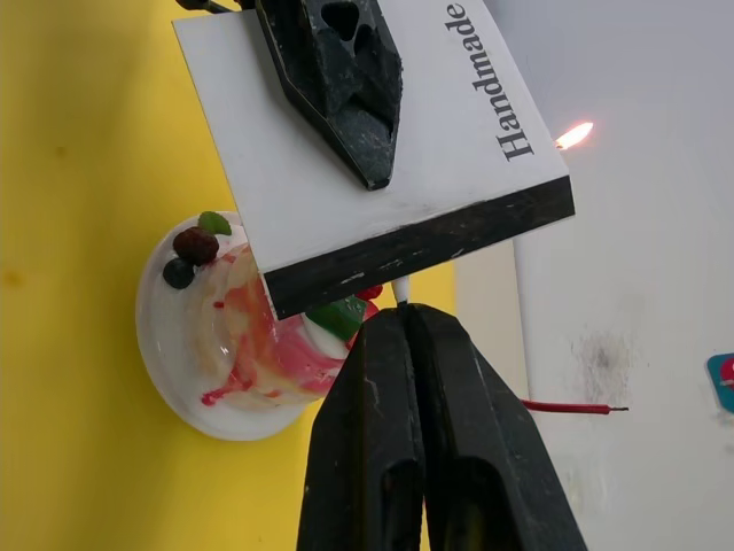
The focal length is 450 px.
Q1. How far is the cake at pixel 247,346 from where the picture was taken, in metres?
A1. 0.211

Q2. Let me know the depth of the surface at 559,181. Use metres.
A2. 0.116

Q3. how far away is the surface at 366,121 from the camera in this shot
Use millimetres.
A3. 107

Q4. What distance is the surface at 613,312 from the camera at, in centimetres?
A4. 68.4

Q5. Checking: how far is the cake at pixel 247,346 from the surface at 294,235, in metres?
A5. 0.126

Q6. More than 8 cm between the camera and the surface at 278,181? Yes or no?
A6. yes

